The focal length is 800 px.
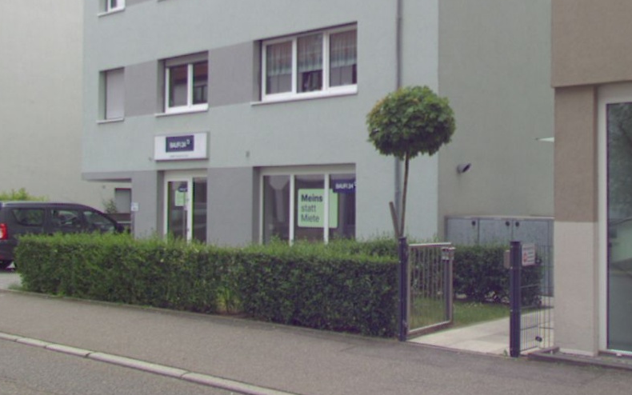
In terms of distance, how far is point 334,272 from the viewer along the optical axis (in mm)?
9123

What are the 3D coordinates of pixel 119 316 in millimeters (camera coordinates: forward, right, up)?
(11058, -2680, -1585)

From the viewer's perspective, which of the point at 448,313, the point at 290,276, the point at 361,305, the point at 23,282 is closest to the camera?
the point at 361,305

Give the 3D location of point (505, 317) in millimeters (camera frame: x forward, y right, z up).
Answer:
(10211, 2431, -1494)

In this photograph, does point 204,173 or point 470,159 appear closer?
point 470,159

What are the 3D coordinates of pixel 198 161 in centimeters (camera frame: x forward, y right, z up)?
(1819, -266, 81)

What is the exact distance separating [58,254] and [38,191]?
54.7 feet

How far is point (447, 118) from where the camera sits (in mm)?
10108

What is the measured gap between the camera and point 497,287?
37.8 ft

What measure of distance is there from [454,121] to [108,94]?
13.1 meters

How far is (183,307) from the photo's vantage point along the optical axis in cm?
1140

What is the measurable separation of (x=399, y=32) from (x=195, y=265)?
236 inches

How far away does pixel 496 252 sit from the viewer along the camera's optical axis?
11.4m

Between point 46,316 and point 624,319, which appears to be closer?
point 624,319

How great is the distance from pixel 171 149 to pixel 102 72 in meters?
3.67

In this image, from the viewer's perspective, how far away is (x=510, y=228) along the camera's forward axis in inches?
516

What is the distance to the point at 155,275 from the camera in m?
11.5

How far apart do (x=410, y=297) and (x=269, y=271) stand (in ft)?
6.72

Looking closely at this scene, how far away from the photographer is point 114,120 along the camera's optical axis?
824 inches

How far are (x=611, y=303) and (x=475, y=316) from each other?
2.95 metres

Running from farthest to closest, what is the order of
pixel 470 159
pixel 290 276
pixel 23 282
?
pixel 23 282 → pixel 470 159 → pixel 290 276

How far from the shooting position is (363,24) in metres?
15.0
